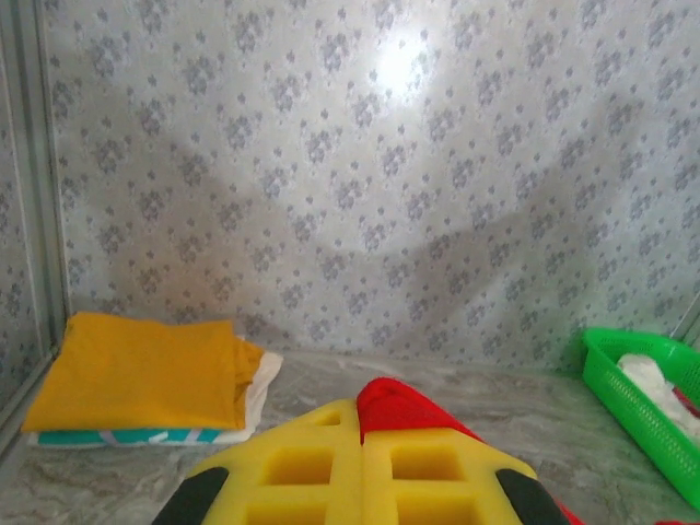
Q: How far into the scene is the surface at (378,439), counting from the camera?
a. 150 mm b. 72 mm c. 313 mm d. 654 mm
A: b.
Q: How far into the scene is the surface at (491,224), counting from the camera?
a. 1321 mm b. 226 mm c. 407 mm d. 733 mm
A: d.
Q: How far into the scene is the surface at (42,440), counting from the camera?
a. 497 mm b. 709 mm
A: a.
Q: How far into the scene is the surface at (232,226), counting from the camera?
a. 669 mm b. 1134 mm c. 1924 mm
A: a.
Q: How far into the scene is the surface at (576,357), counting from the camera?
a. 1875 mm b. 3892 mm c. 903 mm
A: c.
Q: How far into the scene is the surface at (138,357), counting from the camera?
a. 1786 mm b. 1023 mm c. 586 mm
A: c.
